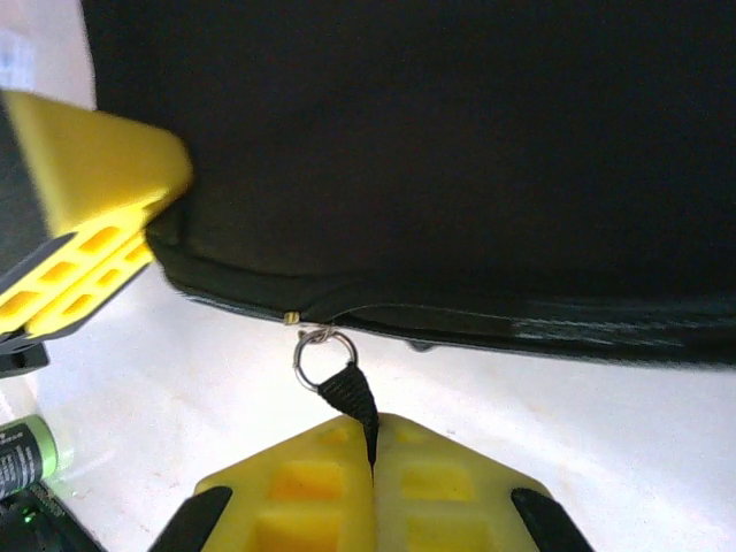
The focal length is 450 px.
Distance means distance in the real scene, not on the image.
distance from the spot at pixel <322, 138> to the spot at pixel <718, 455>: 136 mm
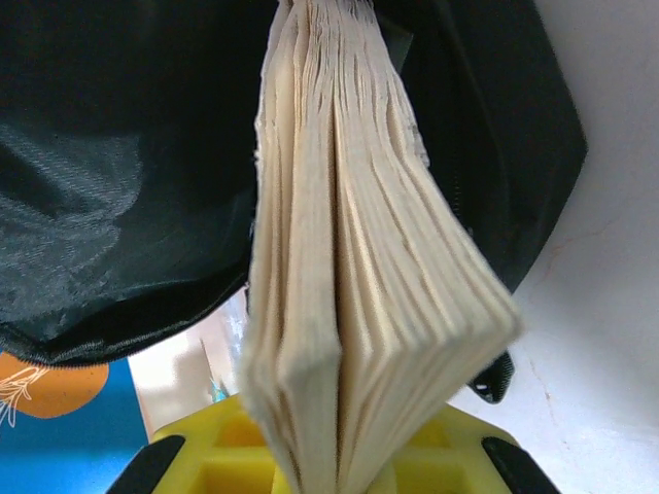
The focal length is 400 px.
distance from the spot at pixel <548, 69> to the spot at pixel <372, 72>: 135 mm
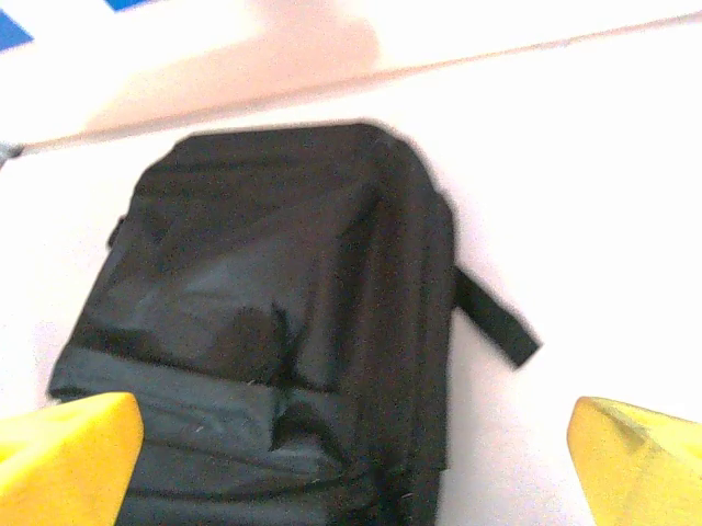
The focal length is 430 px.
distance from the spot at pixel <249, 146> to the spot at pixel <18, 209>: 445 mm
